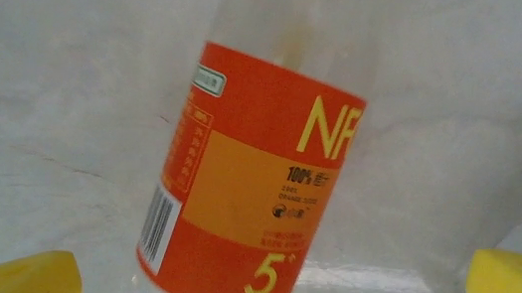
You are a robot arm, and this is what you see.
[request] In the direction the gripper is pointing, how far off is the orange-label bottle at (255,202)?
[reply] Around 21 mm to go.
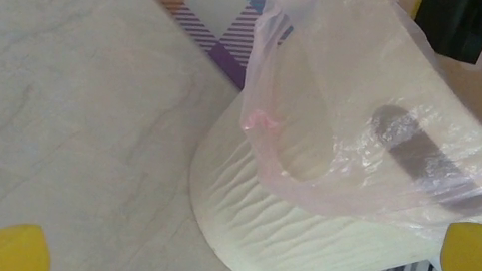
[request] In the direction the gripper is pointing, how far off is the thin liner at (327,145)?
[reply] Around 148 mm to go.
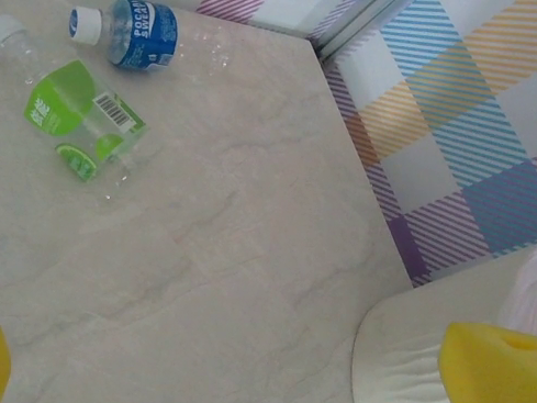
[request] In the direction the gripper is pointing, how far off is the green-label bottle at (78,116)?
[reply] Around 236 mm to go.
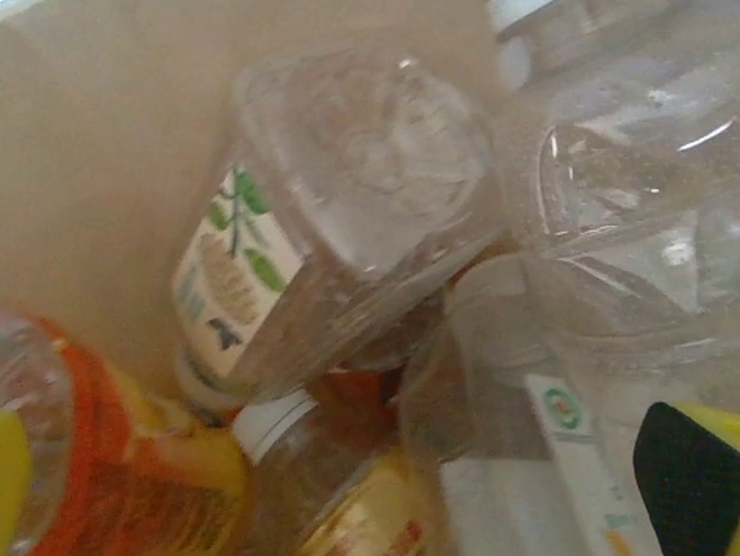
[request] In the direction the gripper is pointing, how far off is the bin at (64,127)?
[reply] Around 66 mm to go.
